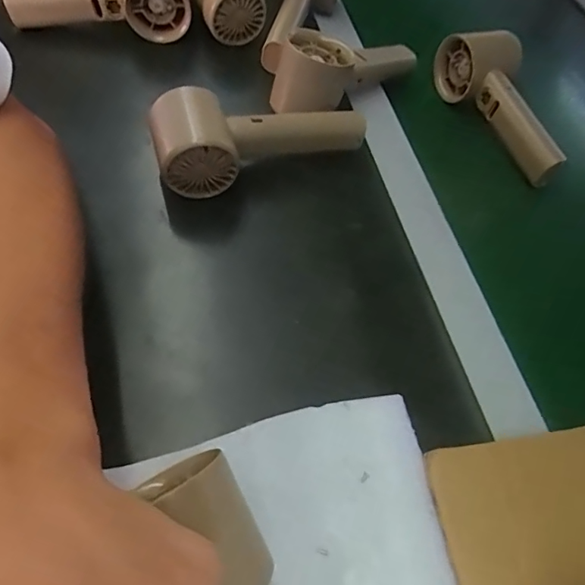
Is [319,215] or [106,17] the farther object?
[106,17]

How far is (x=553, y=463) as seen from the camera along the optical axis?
25.5 centimetres

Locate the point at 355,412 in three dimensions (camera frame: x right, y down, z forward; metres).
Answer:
(0.035, 0.068, 0.276)

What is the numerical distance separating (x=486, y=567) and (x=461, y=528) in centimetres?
1.9

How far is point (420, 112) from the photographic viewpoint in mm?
482

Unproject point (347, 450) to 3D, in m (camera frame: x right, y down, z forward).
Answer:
(0.030, 0.086, 0.266)

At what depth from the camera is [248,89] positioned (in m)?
0.469

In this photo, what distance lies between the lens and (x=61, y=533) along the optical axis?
0.418ft

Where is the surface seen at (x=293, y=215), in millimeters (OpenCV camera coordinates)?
(1, -58, 366)

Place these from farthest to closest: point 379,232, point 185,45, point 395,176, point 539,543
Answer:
point 185,45
point 395,176
point 379,232
point 539,543

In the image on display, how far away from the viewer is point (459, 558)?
240mm

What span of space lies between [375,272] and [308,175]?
98 mm

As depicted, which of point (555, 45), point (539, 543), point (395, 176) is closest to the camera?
point (539, 543)

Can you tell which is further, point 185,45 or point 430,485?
point 185,45

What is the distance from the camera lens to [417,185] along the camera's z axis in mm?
407

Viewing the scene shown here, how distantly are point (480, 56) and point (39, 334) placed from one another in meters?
0.467

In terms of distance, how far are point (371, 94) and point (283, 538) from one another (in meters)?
0.368

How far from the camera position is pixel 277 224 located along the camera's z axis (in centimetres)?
36.5

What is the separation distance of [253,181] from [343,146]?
80 millimetres

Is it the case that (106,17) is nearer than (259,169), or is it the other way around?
(259,169)

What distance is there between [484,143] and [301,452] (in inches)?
13.14

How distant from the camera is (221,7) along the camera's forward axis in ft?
1.410

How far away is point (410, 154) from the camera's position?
414 millimetres
